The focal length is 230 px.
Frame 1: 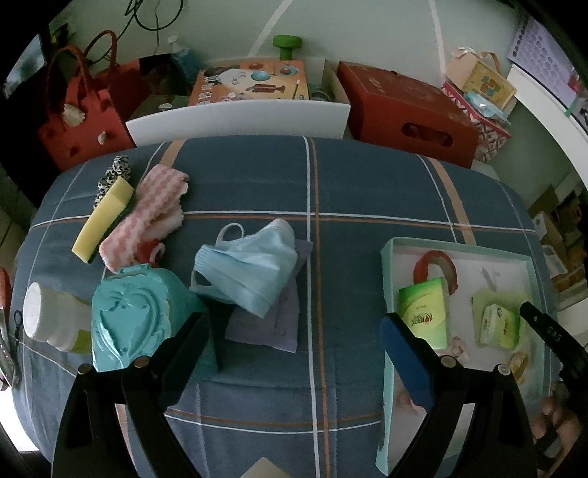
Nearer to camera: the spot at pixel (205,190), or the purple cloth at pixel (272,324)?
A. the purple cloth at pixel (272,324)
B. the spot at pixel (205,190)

A. the purple cloth at pixel (272,324)

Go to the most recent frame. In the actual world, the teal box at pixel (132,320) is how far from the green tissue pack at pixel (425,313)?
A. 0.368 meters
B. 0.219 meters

B. 0.219 meters

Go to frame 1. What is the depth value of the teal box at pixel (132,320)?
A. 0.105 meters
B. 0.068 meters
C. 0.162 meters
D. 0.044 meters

A. 0.105 meters

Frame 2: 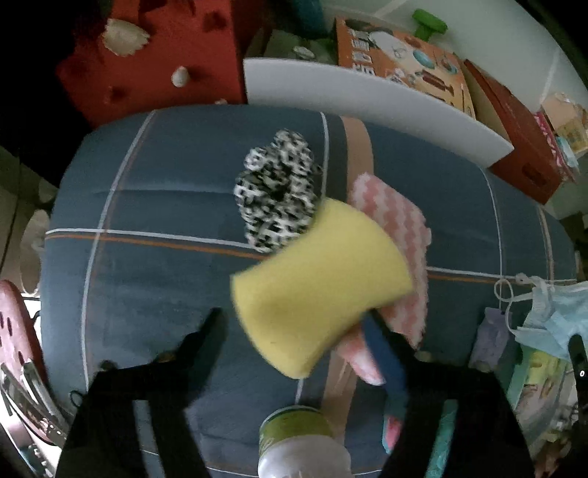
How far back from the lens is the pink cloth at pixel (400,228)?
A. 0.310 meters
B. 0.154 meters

B. 0.154 meters

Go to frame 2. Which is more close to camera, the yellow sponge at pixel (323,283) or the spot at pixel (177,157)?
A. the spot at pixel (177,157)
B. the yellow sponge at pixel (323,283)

B. the yellow sponge at pixel (323,283)

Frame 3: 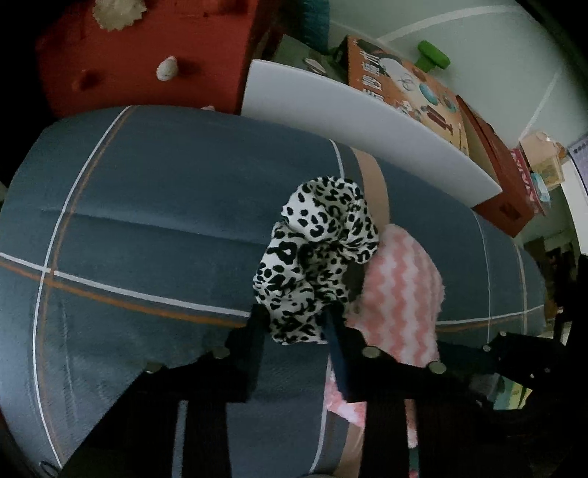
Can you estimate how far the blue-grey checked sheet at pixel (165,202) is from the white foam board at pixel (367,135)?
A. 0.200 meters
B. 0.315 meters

A. 0.200 meters

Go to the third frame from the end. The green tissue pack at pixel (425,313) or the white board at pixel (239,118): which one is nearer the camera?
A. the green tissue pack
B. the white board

A. the green tissue pack

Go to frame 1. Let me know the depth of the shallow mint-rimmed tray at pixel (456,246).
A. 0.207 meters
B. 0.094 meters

A. 0.207 meters

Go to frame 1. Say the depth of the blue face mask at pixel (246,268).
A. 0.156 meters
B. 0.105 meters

A. 0.156 meters

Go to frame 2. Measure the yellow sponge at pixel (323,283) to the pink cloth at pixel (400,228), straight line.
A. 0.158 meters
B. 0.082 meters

B. 0.082 meters

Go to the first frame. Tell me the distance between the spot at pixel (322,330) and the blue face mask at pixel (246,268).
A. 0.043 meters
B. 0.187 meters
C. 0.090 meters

C. 0.090 meters

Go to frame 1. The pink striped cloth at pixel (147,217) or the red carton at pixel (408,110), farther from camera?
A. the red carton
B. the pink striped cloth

A. the red carton

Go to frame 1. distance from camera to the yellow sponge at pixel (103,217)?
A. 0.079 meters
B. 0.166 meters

B. 0.166 meters

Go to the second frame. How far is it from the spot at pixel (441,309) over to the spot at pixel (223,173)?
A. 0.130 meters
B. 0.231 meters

B. 0.231 meters

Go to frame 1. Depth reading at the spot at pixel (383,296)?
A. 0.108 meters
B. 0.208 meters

B. 0.208 meters

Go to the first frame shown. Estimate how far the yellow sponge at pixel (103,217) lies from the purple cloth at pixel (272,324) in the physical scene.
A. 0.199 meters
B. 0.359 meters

A. 0.199 meters

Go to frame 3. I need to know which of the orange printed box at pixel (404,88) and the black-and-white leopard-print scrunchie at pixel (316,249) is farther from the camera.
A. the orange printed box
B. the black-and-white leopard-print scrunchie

A. the orange printed box

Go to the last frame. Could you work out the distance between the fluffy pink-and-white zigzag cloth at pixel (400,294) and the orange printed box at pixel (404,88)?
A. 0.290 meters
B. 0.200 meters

A. 0.290 meters

